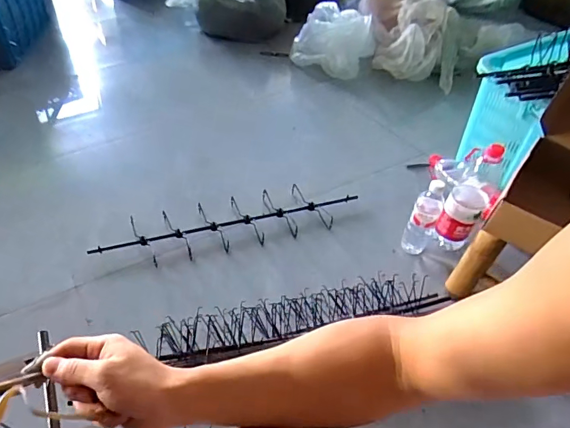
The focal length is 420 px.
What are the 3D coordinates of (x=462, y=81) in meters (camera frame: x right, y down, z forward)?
(0.649, -0.490, 1.702)

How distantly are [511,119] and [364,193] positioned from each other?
0.372m

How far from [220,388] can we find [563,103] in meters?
0.820

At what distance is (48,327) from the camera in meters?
0.848

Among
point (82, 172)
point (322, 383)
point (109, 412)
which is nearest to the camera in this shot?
point (109, 412)

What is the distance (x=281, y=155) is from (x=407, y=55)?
61.4 centimetres

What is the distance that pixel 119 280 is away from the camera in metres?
0.910

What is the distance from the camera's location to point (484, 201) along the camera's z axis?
1.001 m

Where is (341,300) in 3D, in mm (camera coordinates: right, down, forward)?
(108, 174, 864)

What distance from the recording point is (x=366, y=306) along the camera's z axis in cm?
88.3

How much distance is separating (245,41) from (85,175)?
84.6cm

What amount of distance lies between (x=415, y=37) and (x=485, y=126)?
62.6 cm

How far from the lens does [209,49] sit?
1634 mm

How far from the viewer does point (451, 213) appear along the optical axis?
1.006 metres

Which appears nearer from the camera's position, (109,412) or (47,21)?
(109,412)

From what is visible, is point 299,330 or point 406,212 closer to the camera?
point 299,330

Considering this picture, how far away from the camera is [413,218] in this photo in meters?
0.988

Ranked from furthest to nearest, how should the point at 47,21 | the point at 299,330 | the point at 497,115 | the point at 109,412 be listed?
1. the point at 47,21
2. the point at 497,115
3. the point at 299,330
4. the point at 109,412

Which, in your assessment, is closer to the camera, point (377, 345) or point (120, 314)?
point (377, 345)

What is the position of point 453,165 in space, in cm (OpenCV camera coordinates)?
(43.5, -12.7, 119.5)

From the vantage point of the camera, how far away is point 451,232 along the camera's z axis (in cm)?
103.8

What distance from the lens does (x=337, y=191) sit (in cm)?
116.5

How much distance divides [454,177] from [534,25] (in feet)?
3.552
